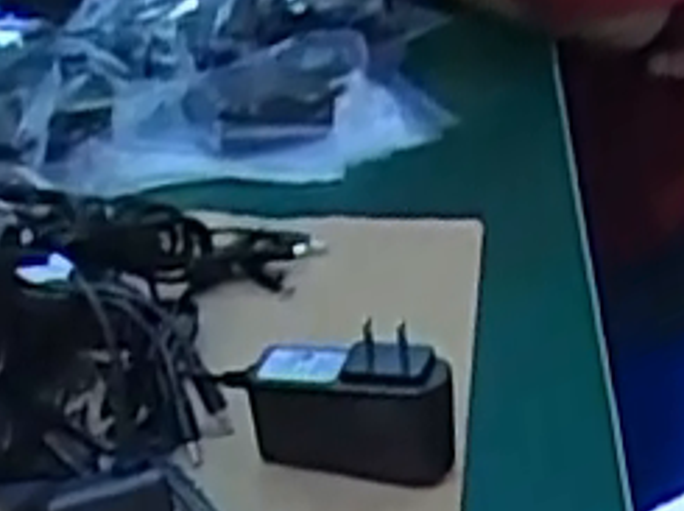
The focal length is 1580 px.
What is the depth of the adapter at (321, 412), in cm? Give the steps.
Edge pixels: (215, 377), (454, 413)
Real span ≈ 8.8 cm
Span in the image = √((454 - 215)² + (413 - 377)²) = 242 px
Depth = focal length · real span / span in the image = 1580 · 8.8 / 242 = 57.5 cm
